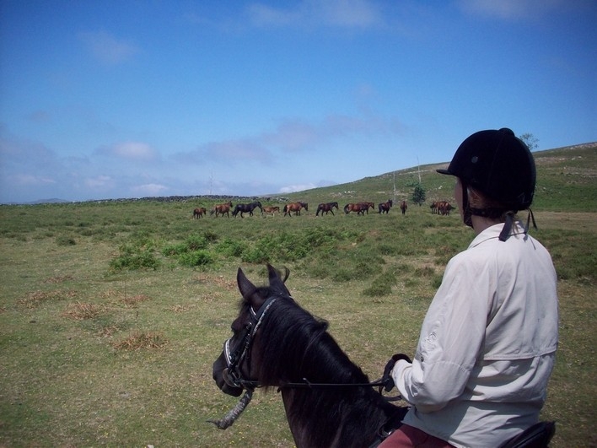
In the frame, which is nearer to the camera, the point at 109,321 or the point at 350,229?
the point at 109,321

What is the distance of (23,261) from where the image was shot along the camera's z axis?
15815 millimetres

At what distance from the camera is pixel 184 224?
31.6 metres

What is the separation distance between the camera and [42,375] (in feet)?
20.7

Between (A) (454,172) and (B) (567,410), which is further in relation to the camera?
(B) (567,410)

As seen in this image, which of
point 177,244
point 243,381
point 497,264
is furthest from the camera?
point 177,244

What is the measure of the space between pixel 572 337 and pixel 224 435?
21.1 feet

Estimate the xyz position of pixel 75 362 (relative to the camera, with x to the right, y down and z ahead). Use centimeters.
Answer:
(-350, 217, 673)

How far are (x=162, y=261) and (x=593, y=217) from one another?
31.9 m

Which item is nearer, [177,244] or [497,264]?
[497,264]

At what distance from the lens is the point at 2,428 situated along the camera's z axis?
16.1 ft

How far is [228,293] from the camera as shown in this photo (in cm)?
1097

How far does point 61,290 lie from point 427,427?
1140cm

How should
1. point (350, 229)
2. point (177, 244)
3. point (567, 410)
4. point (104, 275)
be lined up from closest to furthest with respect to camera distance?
point (567, 410) < point (104, 275) < point (177, 244) < point (350, 229)

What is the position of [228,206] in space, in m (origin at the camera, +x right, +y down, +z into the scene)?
(-7.07, -1.80, 43.54)

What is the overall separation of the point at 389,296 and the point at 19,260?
13.9m

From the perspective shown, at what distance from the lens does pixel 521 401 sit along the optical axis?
161 cm

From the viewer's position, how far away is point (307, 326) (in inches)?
90.3

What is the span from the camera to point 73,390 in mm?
5839

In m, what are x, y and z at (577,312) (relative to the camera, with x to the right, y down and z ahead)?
(5.89, 1.87, 9.04)

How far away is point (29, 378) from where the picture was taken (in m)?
6.18

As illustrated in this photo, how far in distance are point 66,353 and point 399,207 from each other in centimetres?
4485

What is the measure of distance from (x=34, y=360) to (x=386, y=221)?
25.0m
